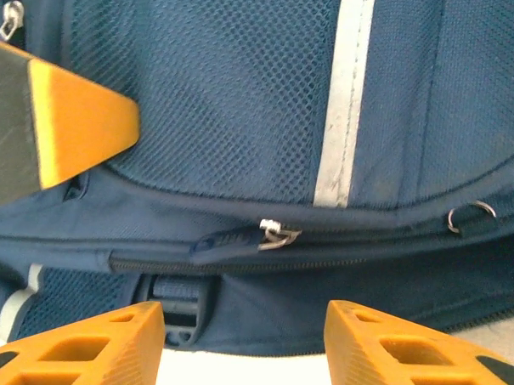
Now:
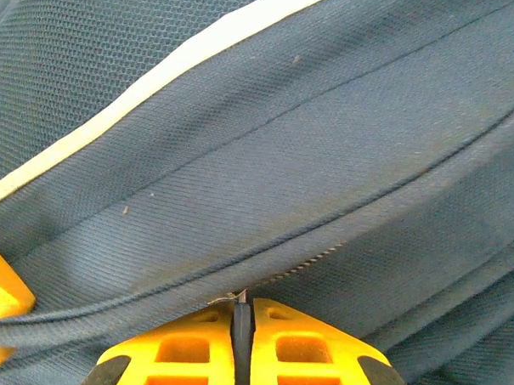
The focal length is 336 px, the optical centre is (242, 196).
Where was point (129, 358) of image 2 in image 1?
on the gripper
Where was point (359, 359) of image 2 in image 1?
on the gripper
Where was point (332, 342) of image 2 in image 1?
on the gripper
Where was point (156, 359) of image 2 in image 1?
on the gripper
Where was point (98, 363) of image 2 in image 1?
on the gripper
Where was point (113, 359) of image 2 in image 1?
on the gripper
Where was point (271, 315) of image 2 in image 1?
on the gripper
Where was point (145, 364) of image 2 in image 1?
on the gripper
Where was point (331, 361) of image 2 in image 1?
on the gripper
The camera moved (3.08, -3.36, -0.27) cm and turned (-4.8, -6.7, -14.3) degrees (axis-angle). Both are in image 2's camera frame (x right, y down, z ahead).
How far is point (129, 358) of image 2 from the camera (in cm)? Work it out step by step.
Match in image 1: it moves with the camera, so can't triangulate
Estimated depth ≈ 6.3 cm
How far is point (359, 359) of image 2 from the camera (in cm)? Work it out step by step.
Match in image 1: it moves with the camera, so can't triangulate
Estimated depth ≈ 6.3 cm
